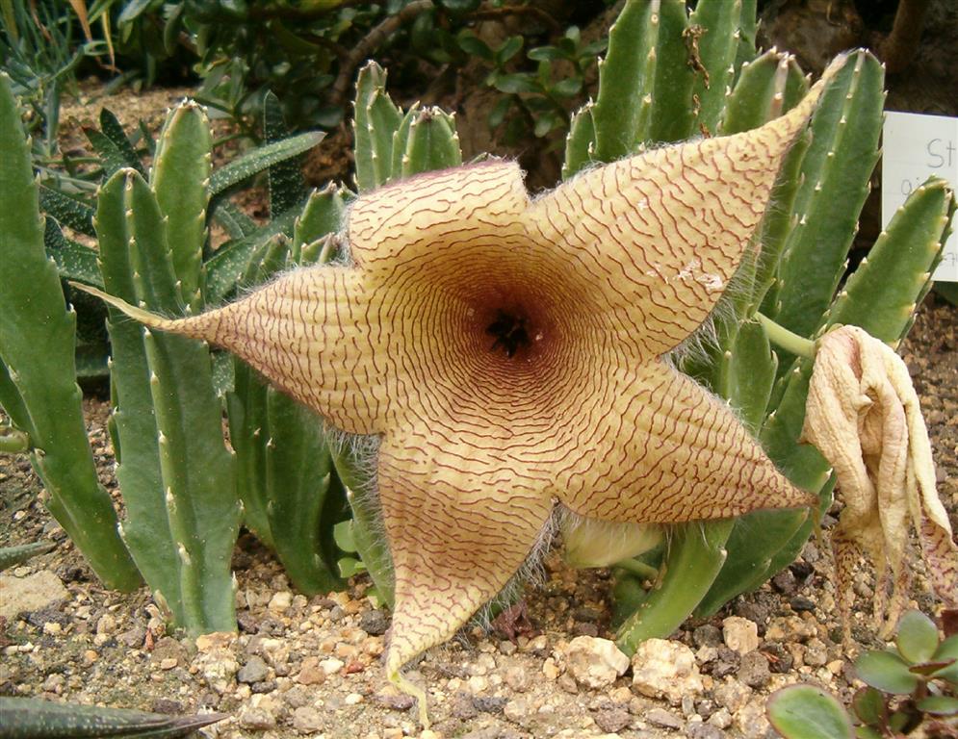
For the thick green leaf at (831, 195) and the flower petal at (668, 224), which is farther from the camera? Tell me briefly.
My answer is the thick green leaf.
For point (817, 258) and point (646, 284), which is farther from the camera? Tell me briefly.
My answer is point (817, 258).
Estimate depth: the glossy round leaf at (886, 673). Tell me briefly.
Looks like 51.7 centimeters.
What's the 3D distance the thick green leaf at (831, 195) to the flower petal at (668, 224)? Tell me briefly.
Roughly 15.9 centimeters in a straight line.
From the white stone at (665, 671), how far is the glossy round leaf at (886, 673)? Tell me briefly.
Straight line: 8.0 centimeters.
Say how far point (817, 258) is from the green succulent stem at (678, 583). Tell me briefly.
The distance is about 15.3 centimeters.
Let me know the depth of the white stone at (665, 671). Tell me briefly.
The depth is 55.7 centimeters.
Give the depth of the green succulent stem at (678, 583) relative to the camera. Tell me briefly.
It's about 56.3 centimeters away.
